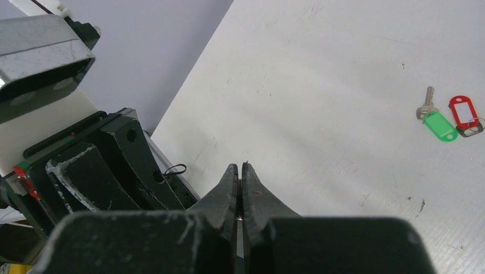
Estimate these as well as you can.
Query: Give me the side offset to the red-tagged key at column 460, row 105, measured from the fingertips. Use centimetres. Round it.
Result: Right: 29 cm.
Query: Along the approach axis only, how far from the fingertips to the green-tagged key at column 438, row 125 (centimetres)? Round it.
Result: 15 cm.
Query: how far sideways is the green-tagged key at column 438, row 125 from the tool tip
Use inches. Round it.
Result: Right: 11 in.
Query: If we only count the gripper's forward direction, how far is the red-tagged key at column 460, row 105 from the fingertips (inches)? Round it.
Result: 6 in.
